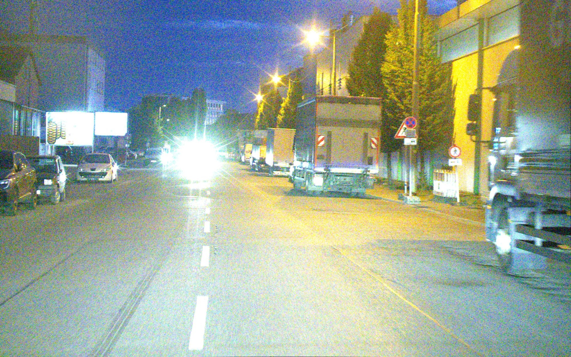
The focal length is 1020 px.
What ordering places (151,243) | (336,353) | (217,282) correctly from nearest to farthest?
(336,353) < (217,282) < (151,243)

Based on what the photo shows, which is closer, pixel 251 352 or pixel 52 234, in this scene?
pixel 251 352

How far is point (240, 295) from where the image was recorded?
11.0 meters

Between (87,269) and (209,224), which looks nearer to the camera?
(87,269)

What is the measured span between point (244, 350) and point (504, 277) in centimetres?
592

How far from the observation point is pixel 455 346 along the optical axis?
834 cm

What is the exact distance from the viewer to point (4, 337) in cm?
854

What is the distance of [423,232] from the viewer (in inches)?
798

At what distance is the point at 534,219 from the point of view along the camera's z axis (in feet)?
43.8

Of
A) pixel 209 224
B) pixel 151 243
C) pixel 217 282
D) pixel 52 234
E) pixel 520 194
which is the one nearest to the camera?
pixel 217 282

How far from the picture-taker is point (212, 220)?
22.6m

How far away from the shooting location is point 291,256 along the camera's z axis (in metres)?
15.3

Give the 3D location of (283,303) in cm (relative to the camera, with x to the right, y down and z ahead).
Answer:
(0, 132, 1056)

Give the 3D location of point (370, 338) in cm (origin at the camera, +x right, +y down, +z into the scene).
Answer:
(74, 138, 869)

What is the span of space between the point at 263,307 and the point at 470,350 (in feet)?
8.89

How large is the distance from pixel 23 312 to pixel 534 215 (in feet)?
22.3

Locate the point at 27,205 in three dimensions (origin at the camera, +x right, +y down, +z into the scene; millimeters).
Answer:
(-6823, 804, 27127)

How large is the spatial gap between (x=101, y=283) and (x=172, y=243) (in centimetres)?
517

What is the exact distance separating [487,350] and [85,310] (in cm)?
400

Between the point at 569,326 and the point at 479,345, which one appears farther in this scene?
the point at 569,326

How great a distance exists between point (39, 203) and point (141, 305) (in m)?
17.0

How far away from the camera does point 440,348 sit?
827 cm

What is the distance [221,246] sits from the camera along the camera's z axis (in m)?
16.7
